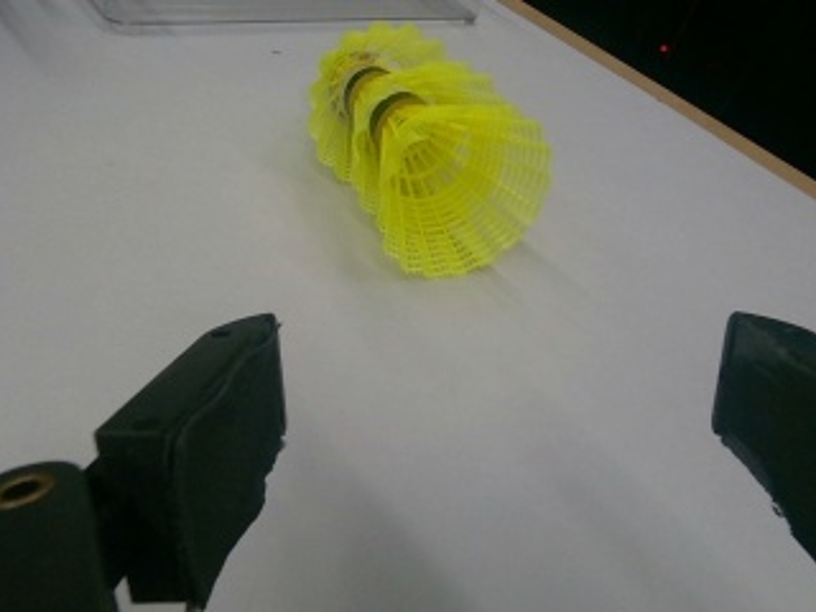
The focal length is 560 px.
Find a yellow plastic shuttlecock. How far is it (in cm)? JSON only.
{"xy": [442, 151], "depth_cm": 22.2}
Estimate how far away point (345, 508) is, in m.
0.137
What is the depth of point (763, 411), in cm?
8.4
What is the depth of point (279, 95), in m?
0.266
